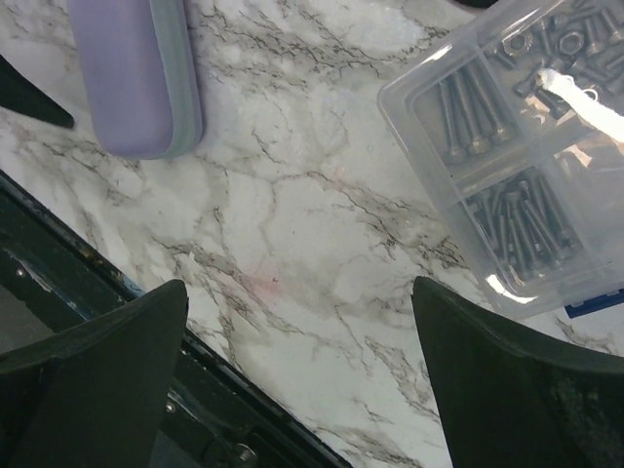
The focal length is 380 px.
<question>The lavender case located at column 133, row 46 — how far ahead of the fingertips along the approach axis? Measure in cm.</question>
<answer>15.5 cm</answer>
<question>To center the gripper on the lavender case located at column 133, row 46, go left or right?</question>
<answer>left</answer>
